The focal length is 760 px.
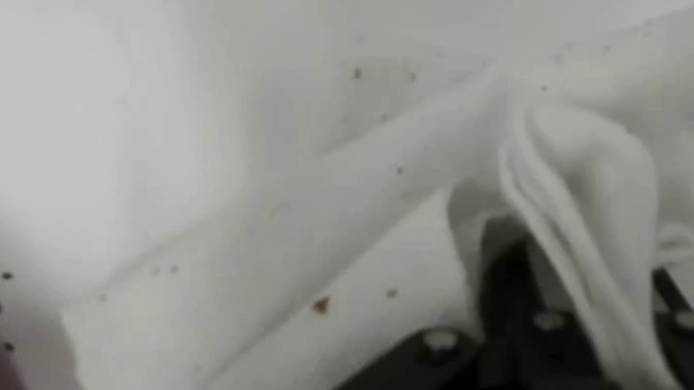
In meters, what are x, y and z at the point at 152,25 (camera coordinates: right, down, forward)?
(-0.039, -0.034, 0.160)

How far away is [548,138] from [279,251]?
0.195 ft

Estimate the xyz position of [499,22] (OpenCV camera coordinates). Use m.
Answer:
(0.033, -0.037, 0.161)

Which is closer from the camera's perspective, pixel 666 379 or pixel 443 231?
pixel 666 379

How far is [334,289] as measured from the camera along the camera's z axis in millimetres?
152

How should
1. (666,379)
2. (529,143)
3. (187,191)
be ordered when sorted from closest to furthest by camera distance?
(666,379) < (529,143) < (187,191)

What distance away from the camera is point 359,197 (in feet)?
0.515

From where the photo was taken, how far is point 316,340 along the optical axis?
0.149 meters

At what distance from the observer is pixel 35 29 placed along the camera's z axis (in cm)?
16.0

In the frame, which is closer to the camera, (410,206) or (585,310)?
(585,310)

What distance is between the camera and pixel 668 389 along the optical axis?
118mm

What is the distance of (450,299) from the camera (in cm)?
14.6

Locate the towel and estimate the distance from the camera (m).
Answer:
(379,265), 0.151 m

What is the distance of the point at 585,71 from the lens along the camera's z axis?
152mm

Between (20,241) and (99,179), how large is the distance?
0.021 metres

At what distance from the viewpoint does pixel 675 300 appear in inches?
6.17

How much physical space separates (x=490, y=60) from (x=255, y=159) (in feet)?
0.179

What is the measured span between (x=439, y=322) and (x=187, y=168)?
6.3 centimetres
